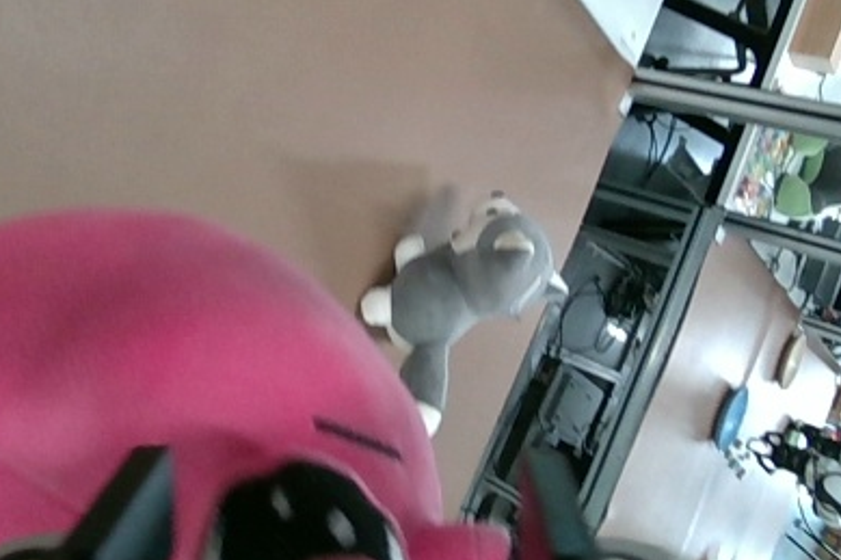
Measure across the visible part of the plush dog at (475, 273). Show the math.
True span ~ 19.6 cm
Edges: (405, 349), (529, 217)
Apparent span = sqrt((529 - 405)**2 + (349 - 217)**2) = 181 px
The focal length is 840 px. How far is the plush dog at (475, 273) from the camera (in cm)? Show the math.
Depth = focal length * true span / apparent span = 840 * 19.6 / 181 = 91.0 cm
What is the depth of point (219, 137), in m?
0.70
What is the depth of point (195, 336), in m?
0.20
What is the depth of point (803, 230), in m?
1.68
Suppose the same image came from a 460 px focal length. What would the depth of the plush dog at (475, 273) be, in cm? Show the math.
Depth = focal length * true span / apparent span = 460 * 19.6 / 181 = 49.8 cm
